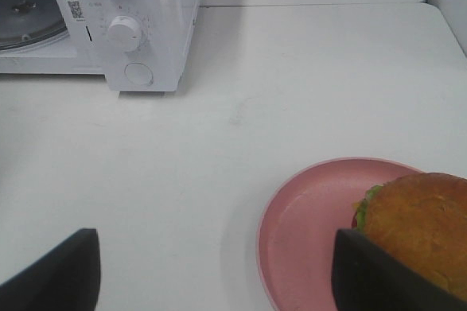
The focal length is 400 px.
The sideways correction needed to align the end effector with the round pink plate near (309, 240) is 9.1 cm right.
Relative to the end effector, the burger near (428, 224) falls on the right.
